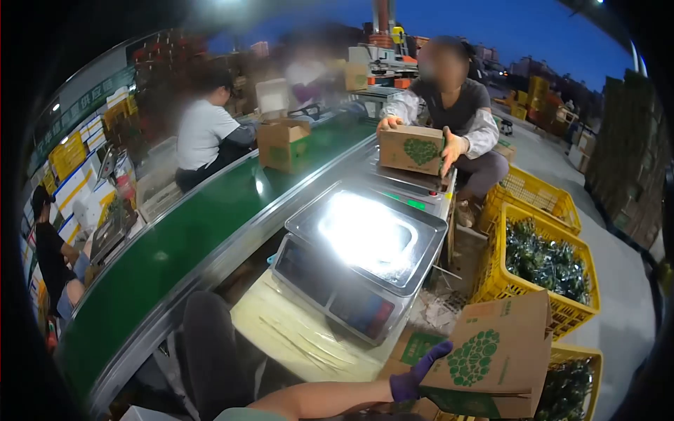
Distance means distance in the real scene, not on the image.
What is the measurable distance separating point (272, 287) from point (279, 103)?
7.363ft

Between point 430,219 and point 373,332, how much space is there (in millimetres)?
298

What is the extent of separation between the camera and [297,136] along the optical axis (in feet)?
2.469

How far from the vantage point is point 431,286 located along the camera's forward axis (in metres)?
0.831

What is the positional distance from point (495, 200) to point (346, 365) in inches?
38.85

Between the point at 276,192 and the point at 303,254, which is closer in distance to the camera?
the point at 303,254

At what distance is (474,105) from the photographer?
2.586 feet

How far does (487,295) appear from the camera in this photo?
61.5 cm

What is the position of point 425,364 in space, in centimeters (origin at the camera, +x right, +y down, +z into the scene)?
(12.7, 25.2, 28.4)

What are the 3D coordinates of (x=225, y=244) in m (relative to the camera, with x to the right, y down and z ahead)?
(-0.342, 0.081, 0.518)

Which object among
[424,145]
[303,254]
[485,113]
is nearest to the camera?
[303,254]

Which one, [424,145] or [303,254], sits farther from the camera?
[424,145]

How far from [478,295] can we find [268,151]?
99.4cm

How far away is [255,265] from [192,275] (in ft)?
1.581

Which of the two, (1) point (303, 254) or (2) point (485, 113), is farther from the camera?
(2) point (485, 113)

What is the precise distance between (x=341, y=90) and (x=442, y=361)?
144.6cm

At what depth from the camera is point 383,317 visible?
0.372 meters

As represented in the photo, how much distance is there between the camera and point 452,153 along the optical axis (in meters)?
0.625

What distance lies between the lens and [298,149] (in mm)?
782

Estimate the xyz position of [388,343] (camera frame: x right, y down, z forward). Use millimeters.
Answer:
(75, 252, 368)

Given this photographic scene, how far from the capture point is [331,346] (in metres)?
0.384

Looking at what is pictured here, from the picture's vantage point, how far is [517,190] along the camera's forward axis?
1120 mm

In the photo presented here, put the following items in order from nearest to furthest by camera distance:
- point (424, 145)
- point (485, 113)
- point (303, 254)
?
1. point (303, 254)
2. point (424, 145)
3. point (485, 113)
